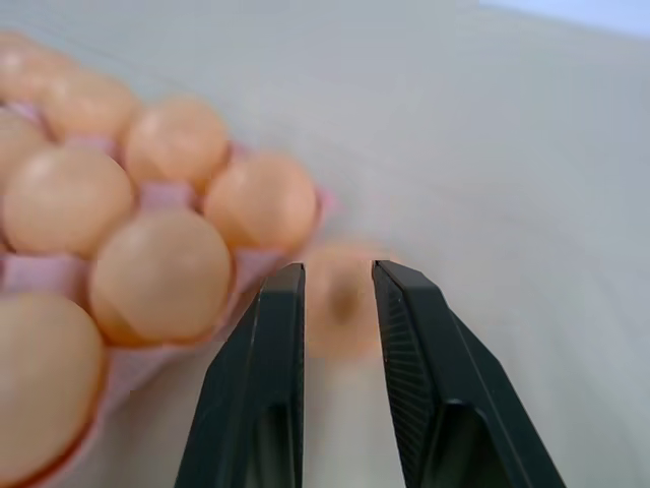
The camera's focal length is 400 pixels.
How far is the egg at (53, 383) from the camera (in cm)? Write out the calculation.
True size ~ 3.8 cm
Endpoints: (53, 295), (53, 465)
Apparent size = 465 - 295 = 170 px
Depth = focal length * true size / apparent size = 400 * 3.8 / 170 = 8.9 cm
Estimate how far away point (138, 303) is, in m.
0.10
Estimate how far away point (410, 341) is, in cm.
6.8
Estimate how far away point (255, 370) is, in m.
0.06
